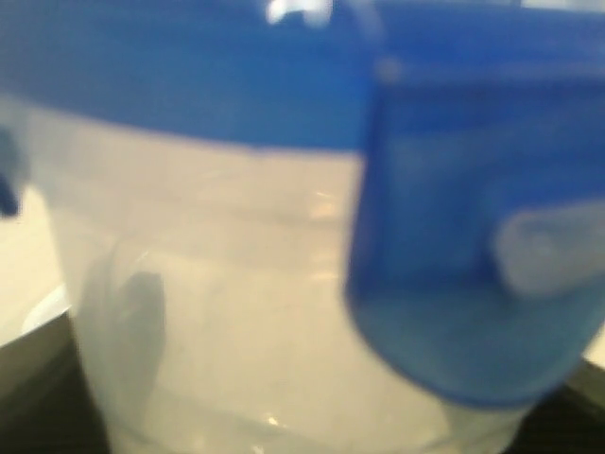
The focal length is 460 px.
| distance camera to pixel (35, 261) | 0.327 metres |
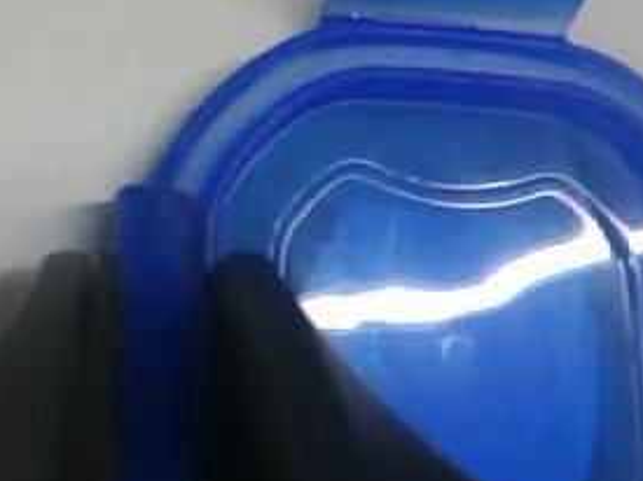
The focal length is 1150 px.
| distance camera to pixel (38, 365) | 0.096 metres |
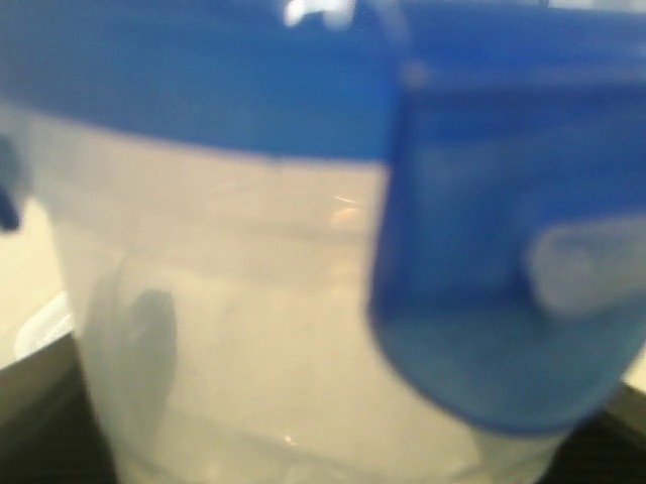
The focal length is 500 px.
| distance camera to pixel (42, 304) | 0.300 metres |
